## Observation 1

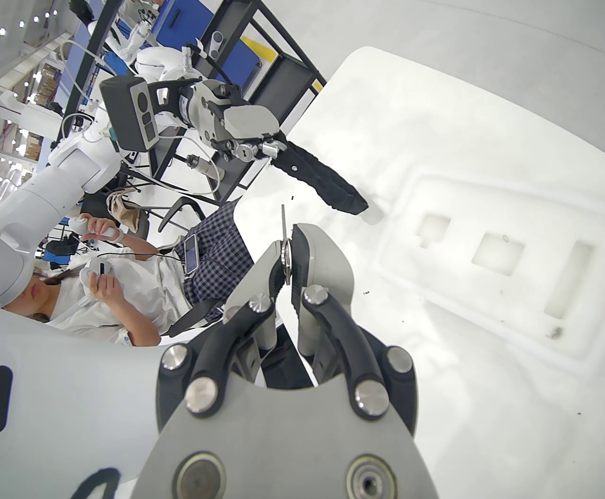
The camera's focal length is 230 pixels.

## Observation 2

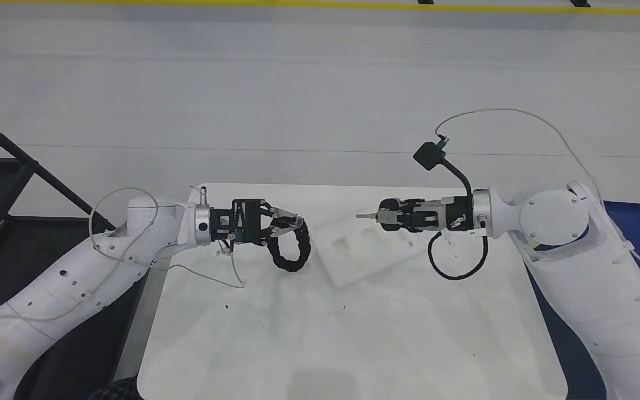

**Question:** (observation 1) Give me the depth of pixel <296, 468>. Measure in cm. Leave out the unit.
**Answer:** 4.6

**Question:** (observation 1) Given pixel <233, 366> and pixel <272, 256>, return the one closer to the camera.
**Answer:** pixel <233, 366>

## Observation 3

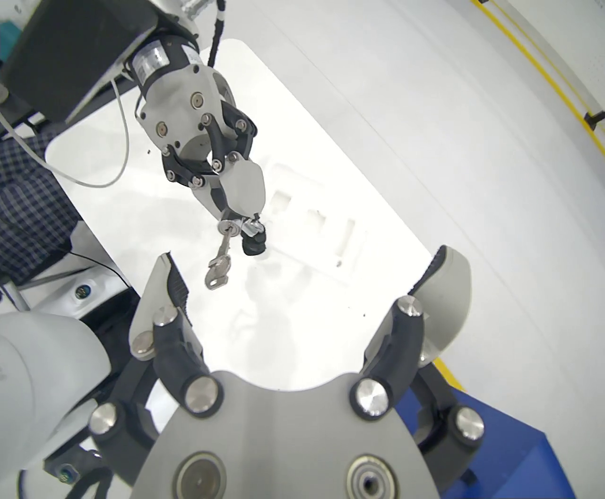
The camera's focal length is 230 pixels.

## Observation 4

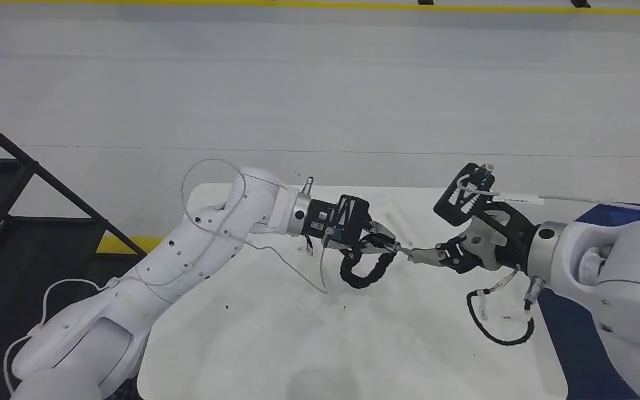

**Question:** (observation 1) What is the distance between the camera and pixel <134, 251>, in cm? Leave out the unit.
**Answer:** 92.8

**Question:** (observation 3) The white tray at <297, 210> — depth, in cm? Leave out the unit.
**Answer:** 52.6

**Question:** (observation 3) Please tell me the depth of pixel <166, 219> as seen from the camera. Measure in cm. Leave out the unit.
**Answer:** 51.4

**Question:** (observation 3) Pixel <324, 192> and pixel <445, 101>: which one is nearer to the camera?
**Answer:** pixel <324, 192>

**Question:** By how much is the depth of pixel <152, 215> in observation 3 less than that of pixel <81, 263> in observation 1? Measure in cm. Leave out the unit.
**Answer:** 28.5

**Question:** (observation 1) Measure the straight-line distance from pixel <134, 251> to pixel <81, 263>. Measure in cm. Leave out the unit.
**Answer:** 18.0

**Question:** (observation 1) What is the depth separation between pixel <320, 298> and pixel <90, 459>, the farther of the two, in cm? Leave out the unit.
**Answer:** 18.0

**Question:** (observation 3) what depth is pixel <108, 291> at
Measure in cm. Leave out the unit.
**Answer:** 71.3

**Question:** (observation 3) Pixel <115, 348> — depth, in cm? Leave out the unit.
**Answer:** 74.9

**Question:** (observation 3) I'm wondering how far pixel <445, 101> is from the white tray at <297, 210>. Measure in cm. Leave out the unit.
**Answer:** 162.5

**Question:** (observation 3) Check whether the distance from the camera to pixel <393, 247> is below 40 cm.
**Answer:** no

